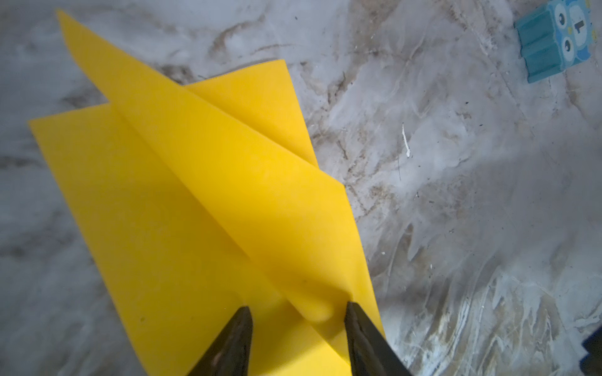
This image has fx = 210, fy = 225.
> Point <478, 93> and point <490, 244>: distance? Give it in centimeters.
I get 10.4 centimeters.
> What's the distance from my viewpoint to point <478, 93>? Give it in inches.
Roughly 6.0 inches.
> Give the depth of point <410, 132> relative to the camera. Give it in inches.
I'd estimate 5.2 inches.
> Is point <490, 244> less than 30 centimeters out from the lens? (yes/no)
yes
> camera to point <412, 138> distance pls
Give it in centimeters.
Close to 13.2 centimeters.
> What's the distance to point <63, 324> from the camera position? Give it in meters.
About 0.076 meters.
